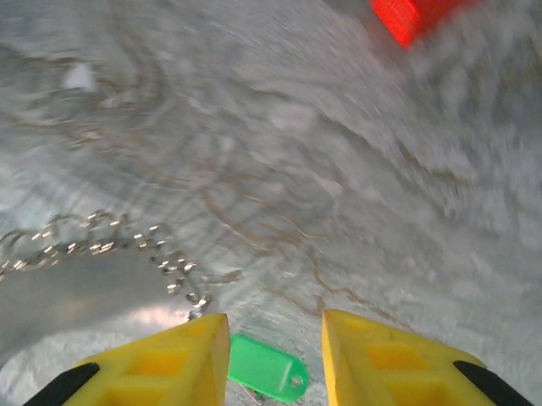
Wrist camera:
If the green key at <262, 368> is dragged toward the red block at <407, 19>, which side of the green key at <262, 368> leads, right or left? Right.
To make the centring error on the red block at <407, 19> worse, should the camera be rotated right or left? Left.
With a gradient filter shading the lower part of the frame, which of the green key at <262, 368> or the red block at <407, 19> receives heavier shading? The green key.
